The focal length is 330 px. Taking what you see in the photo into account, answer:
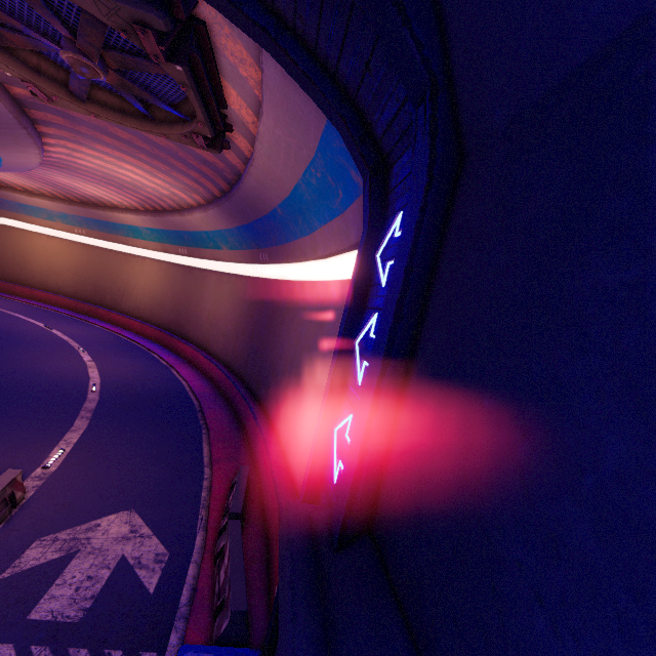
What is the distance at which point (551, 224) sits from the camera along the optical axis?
1.86m

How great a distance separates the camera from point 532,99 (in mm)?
2281

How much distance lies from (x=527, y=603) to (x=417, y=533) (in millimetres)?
1055

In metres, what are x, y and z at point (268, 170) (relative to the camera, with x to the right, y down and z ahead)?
(-1.98, -5.21, 10.85)

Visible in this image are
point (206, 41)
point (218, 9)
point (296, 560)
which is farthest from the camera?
point (206, 41)

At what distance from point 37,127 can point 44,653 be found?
1843 centimetres

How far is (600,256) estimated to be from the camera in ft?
5.02

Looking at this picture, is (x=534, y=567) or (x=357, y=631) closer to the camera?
(x=534, y=567)

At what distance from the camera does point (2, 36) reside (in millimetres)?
7781

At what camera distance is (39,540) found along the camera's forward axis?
7.66 metres

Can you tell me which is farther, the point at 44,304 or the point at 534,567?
the point at 44,304

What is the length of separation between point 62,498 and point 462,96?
41.3ft

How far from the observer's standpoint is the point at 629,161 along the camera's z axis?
1.49 metres

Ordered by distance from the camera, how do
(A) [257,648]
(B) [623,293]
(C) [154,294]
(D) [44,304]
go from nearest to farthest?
(B) [623,293], (A) [257,648], (C) [154,294], (D) [44,304]

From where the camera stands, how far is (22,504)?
28.1ft

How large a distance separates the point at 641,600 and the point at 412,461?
68.6 inches

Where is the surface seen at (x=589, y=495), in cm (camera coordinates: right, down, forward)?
(107, 69, 134)

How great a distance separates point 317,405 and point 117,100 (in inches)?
430

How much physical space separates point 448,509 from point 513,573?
596 millimetres

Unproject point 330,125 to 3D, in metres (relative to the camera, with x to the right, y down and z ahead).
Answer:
(0.05, -4.01, 6.50)

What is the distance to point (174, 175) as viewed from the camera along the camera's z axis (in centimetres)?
1800

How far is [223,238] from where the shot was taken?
23.1 m

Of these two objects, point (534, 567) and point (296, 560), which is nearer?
point (534, 567)
